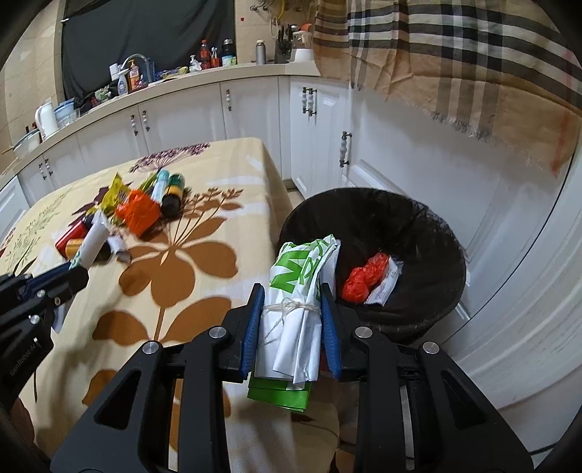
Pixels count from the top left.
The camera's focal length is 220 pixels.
Q: how far away is the spot at pixel x=415, y=103 from the camera in this shot
Roughly is fine.
A: 11 inches
Q: Estimate the distance between the camera and the spot at pixel x=416, y=60. Roughly is fine.
A: 9 inches
Q: The spot at pixel x=292, y=67 closer than the spot at pixel x=428, y=74?
A: No
